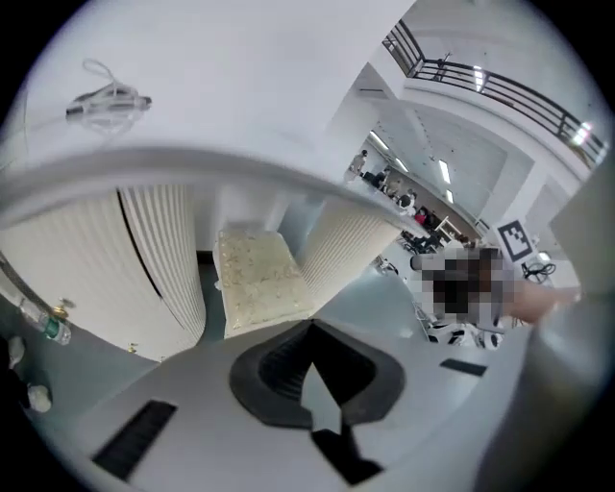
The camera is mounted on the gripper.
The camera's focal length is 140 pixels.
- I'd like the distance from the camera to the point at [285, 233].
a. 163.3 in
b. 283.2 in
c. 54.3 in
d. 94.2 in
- c
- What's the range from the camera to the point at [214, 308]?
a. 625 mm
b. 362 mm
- a
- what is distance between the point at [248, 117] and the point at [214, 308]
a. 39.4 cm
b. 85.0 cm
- b
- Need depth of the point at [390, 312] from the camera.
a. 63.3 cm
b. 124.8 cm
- b
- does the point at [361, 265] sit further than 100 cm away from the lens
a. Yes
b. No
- b
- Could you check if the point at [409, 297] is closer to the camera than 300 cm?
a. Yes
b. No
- a
